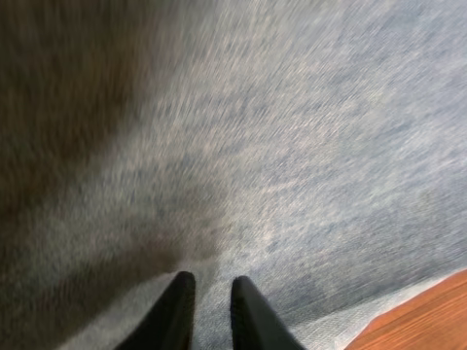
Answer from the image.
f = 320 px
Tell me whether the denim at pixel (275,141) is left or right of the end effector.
Right, no doubt.
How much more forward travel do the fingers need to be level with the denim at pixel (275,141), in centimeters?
Looks like 3.2 cm.
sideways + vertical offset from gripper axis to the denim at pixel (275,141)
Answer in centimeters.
Go 2.2 cm right and 3.5 cm up.
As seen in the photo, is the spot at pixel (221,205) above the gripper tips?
Yes.
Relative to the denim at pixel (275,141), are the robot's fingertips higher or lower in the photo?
The robot's fingertips are lower in the photo.
